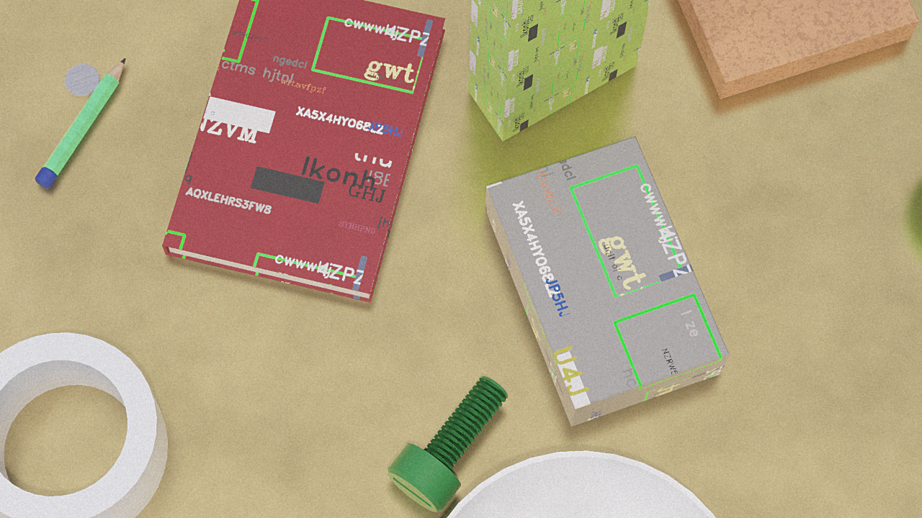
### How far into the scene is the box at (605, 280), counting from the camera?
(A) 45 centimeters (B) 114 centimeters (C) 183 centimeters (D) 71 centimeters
B

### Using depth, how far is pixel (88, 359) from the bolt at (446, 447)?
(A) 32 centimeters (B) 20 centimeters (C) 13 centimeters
B

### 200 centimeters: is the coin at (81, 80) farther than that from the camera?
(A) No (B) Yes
A

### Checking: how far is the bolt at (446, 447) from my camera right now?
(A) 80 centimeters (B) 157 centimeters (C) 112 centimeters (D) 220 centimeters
C

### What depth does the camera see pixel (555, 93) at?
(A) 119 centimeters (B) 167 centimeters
A

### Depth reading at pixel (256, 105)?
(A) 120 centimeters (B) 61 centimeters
A

